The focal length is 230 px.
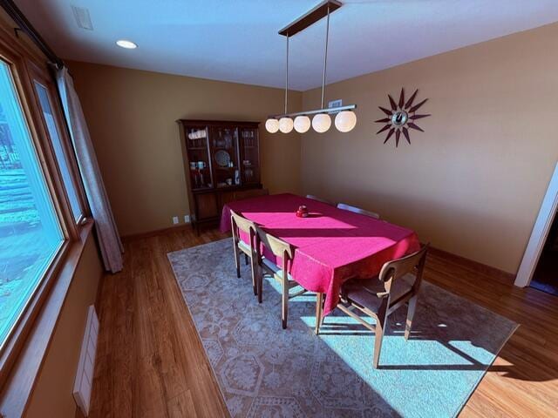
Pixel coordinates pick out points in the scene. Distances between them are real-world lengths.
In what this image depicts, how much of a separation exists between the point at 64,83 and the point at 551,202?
4633 millimetres

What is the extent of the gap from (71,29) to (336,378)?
11.2ft

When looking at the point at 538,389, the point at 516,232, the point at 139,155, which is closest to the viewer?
the point at 538,389

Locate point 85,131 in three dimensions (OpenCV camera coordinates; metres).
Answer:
(-2.02, -0.80, 2.38)

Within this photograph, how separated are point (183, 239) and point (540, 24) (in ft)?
14.8

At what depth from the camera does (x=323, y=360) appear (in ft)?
5.27

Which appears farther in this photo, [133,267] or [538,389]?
[133,267]

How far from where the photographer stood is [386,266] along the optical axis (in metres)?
1.26

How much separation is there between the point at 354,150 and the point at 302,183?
1544 mm

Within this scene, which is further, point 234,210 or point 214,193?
point 214,193

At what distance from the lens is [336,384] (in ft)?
4.73

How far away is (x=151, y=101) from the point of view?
127 inches

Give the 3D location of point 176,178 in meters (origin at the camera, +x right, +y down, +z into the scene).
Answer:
(-1.63, -0.49, 3.64)

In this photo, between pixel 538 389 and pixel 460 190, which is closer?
pixel 538 389

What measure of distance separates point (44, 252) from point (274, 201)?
2.00 meters

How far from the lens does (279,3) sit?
63.9 inches

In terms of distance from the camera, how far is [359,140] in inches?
144

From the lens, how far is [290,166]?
4.89 metres

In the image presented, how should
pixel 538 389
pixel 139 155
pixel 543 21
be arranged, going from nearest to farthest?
pixel 538 389
pixel 543 21
pixel 139 155

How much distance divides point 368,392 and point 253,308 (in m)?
1.07

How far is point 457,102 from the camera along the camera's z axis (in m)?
2.54

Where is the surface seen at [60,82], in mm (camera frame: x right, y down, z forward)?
(-2070, -1203, 2170)

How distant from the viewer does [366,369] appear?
153cm
